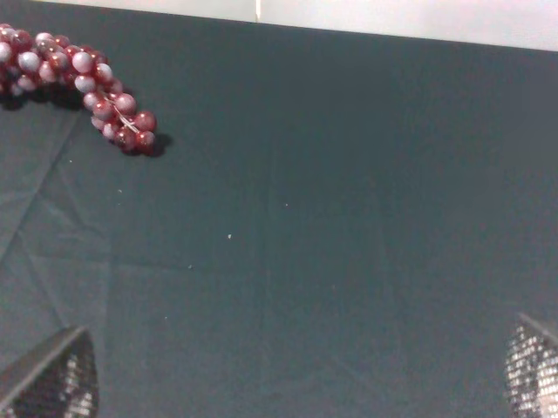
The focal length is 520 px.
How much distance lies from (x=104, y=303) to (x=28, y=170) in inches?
6.46

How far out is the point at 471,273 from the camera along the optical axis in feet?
1.417

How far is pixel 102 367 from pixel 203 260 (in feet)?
0.359

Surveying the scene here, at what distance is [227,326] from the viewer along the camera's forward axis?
39.2cm

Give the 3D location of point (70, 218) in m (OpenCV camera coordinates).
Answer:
(-0.175, 0.005, 0.448)

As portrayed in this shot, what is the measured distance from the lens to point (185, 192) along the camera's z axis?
1.548 feet

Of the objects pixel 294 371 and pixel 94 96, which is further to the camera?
pixel 94 96

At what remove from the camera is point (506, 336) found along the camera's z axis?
397 millimetres

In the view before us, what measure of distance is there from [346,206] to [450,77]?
0.236 m

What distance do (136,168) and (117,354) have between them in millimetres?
182

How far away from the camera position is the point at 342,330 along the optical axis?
0.394 meters

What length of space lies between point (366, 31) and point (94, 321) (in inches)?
18.27

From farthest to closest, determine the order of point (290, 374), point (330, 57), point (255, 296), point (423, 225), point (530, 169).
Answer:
point (330, 57) > point (530, 169) > point (423, 225) > point (255, 296) > point (290, 374)

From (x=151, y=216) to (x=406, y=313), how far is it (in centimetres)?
22.6

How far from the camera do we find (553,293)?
0.423 meters

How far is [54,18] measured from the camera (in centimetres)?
63.2

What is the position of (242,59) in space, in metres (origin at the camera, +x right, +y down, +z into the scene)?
(-0.039, -0.174, 0.602)

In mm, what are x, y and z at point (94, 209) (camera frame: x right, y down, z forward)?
(-157, -2, 455)

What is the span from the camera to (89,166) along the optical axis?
48.6cm

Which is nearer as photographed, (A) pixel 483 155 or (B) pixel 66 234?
(B) pixel 66 234

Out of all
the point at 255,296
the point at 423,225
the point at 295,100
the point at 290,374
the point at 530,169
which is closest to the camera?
the point at 290,374

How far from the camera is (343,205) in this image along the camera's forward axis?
1.545 feet

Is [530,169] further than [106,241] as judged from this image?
Yes
